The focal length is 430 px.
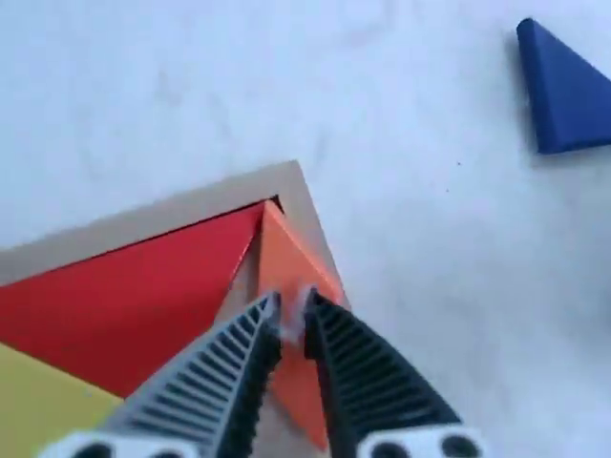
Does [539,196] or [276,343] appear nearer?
[276,343]

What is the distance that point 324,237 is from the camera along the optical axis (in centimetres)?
13.6

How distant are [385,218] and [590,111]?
7.7 centimetres

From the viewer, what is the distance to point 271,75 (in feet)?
0.46

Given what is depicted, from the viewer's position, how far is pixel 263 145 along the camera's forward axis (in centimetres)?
13.7

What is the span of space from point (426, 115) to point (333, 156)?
1.34 inches

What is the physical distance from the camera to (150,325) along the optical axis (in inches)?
4.94

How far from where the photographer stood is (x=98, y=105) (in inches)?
5.20

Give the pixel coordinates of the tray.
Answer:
[173,213]

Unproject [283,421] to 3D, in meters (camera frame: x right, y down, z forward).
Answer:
(-0.007, 0.058, 0.131)

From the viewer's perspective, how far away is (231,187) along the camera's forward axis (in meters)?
0.13

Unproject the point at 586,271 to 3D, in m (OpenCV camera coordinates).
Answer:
(0.094, 0.013, 0.144)

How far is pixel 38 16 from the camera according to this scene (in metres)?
0.13

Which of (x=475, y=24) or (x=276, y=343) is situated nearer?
(x=276, y=343)

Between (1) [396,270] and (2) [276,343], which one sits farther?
(1) [396,270]

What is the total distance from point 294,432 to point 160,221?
0.248 ft

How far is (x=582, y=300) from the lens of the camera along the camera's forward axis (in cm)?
14.4

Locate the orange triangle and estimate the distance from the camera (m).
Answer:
(284, 256), 0.130 m

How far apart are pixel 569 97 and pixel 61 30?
6.40 inches
